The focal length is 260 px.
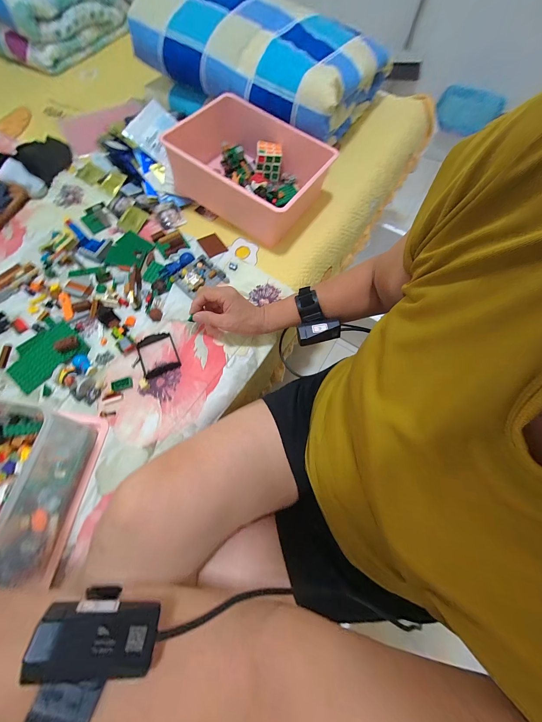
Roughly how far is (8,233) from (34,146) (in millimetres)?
247

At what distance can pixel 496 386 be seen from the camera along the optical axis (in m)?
0.17

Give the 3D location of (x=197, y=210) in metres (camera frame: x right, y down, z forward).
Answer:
(-0.180, -0.369, 0.595)

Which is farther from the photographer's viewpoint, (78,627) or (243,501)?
(243,501)

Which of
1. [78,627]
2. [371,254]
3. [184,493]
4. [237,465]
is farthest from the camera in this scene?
[371,254]

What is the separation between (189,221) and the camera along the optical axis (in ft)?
1.88

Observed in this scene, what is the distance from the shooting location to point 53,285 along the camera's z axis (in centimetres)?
50.4

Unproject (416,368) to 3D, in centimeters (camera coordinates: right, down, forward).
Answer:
(11.5, 0.4, 21.7)

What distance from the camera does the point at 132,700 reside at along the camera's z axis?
0.586 ft

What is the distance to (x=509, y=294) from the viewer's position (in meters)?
0.17

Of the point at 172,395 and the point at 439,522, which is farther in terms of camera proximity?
the point at 172,395

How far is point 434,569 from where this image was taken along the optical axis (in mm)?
189

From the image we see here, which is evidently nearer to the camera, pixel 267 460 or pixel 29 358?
pixel 267 460

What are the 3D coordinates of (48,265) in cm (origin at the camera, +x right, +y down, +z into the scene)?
(-48.6, -21.2, 53.1)

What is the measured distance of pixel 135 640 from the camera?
17.4 centimetres

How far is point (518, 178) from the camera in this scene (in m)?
0.15

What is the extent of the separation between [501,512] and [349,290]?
317 millimetres

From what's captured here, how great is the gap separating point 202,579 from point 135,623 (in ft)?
0.70

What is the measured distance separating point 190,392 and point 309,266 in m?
0.36

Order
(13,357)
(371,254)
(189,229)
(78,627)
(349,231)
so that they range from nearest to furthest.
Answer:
1. (78,627)
2. (13,357)
3. (189,229)
4. (349,231)
5. (371,254)

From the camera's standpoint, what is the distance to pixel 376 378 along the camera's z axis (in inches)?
9.94

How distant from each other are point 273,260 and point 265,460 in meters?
0.40

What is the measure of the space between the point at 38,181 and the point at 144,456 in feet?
2.34
